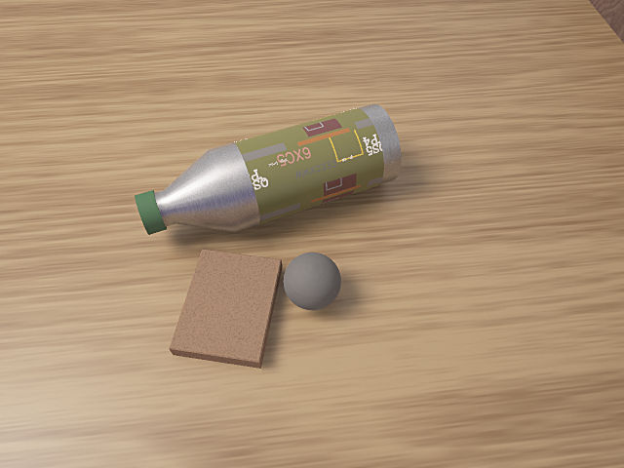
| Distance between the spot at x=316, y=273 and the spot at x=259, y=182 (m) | 0.075 |
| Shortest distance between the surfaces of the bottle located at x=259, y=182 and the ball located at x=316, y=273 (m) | 0.039 |
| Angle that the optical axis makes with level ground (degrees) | 56 |
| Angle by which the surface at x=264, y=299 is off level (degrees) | 0 |
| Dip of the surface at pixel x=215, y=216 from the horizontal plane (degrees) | 79 |
